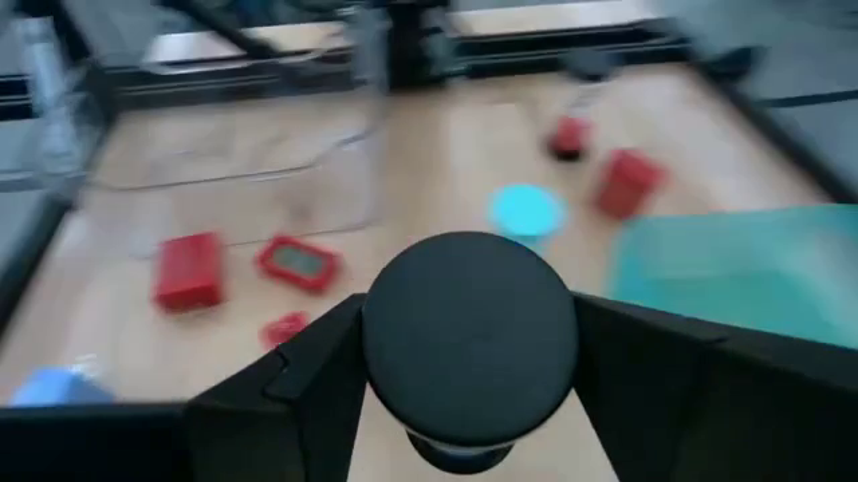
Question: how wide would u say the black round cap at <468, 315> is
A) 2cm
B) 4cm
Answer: B

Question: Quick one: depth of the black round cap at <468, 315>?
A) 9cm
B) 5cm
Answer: A

